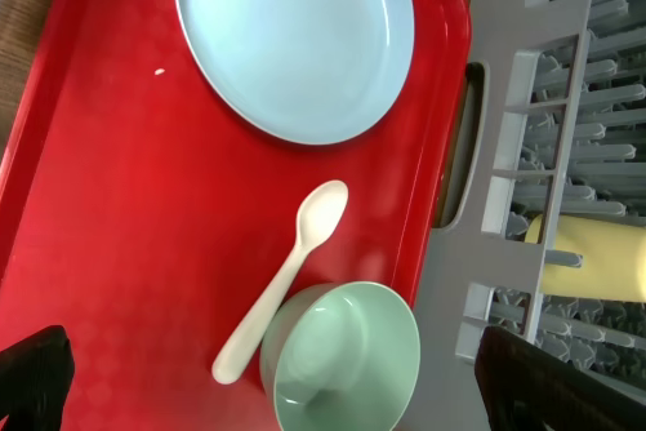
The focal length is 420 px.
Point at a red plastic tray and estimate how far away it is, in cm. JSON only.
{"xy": [138, 231], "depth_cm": 25.1}
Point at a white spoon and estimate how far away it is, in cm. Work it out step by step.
Location: (324, 204)
Endpoints: (225, 383), (337, 181)
Span in pixels = √((337 − 225)² + (383 − 181)²) = 231 px
Physical span ≈ 15.6 cm
Depth = focal length × physical span / span in pixels = 420 × 15.6 / 231 = 28.4 cm
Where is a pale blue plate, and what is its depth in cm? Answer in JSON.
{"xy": [298, 30], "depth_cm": 29.4}
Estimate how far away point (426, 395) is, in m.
0.321
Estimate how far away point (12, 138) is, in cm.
20.7
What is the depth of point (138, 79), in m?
0.248
